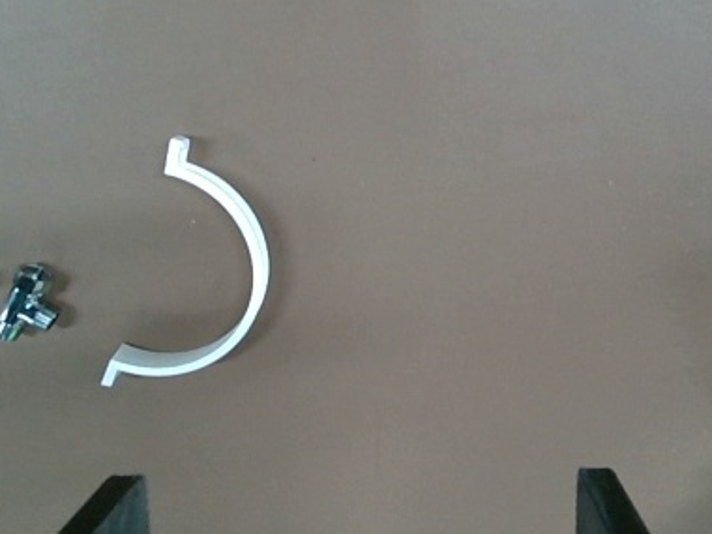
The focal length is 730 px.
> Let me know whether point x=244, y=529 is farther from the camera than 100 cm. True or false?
False.
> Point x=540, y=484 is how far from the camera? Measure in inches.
23.3 in.
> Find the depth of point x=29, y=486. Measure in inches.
24.1 in.
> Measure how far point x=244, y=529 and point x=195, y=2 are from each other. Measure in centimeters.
41.3 cm.
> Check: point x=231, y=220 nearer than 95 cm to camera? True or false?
True.
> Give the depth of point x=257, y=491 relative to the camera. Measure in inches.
23.8 in.
